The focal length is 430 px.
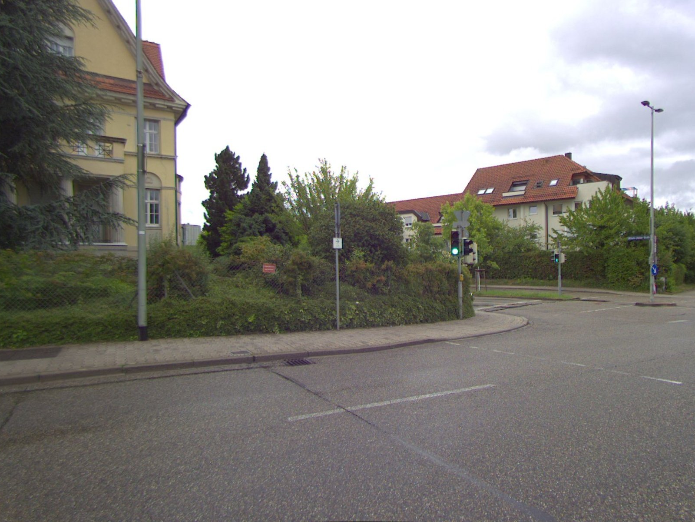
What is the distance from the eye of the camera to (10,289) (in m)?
8.64

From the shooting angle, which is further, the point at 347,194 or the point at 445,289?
the point at 347,194

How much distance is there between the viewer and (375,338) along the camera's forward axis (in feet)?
30.9

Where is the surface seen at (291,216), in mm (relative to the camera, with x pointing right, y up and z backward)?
(-2290, 1754, -17823)

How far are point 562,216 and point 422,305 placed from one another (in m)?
29.6

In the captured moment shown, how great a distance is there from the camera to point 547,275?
39.3m

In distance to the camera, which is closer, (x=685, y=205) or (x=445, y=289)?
(x=445, y=289)

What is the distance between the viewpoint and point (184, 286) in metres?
9.25

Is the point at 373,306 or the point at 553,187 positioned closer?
the point at 373,306

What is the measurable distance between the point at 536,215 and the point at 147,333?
45579 millimetres

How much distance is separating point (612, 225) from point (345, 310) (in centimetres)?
3107

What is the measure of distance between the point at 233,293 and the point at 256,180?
34.2ft

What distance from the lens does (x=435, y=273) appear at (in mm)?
13774

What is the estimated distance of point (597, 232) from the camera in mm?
35824

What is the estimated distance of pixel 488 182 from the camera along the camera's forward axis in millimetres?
52902

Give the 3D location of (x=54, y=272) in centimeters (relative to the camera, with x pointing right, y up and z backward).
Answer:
(-589, -24, -892)

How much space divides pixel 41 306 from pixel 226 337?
375cm

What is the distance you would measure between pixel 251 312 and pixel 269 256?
2.26m

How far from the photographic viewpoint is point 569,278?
37480 millimetres

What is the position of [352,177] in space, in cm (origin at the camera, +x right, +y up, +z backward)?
(21, 327, -1745)

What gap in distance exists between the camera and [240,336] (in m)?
8.93

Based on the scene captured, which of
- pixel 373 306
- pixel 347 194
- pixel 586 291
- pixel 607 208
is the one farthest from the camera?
pixel 607 208

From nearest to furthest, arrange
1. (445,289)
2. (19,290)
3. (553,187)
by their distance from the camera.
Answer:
(19,290)
(445,289)
(553,187)
